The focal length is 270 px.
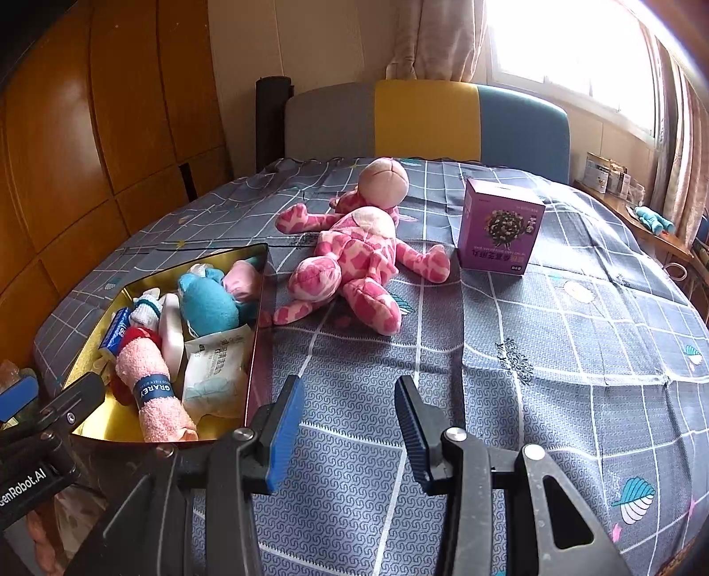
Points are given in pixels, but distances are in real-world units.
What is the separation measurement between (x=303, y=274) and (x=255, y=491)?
0.185m

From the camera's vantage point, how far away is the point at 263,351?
0.230m

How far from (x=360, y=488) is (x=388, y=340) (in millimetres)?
146

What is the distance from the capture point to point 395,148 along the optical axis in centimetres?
83.2

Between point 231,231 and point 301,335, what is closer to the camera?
point 301,335

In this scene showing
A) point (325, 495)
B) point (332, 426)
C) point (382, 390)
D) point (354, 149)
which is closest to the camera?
point (325, 495)

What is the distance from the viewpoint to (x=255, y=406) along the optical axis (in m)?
0.178

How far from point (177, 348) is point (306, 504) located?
188 millimetres

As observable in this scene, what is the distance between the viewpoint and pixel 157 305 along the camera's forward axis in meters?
0.293

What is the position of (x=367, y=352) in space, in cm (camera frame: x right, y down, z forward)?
(1.9, 4.1, 26.1)

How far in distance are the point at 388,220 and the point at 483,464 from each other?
0.937 feet

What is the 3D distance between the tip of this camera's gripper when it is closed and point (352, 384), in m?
0.107

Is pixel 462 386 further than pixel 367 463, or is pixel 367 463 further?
pixel 462 386

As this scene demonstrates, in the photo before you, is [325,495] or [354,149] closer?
[325,495]

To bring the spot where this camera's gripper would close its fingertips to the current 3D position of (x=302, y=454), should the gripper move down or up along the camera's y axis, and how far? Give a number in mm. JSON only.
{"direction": "down", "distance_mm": 75}

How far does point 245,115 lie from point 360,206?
4.137 feet

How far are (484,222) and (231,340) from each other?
331 millimetres

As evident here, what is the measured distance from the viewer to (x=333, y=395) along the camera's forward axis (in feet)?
0.746

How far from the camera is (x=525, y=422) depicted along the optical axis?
17.9 centimetres

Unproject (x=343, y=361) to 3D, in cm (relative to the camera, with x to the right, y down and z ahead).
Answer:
(-0.5, 5.0, 25.6)

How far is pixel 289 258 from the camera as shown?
411 mm

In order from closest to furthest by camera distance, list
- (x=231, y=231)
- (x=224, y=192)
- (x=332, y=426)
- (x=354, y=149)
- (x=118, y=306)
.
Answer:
(x=332, y=426), (x=118, y=306), (x=231, y=231), (x=224, y=192), (x=354, y=149)

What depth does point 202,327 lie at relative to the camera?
0.248 m

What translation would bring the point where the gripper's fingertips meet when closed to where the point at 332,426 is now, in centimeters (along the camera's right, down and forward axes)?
(-1.4, 5.7, 7.5)

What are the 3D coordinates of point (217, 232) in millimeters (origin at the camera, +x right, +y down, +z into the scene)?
(-296, -174, 549)

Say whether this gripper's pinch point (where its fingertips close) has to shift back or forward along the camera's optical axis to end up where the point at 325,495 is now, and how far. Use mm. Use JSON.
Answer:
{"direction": "forward", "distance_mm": 32}

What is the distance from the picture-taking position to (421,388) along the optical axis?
226mm
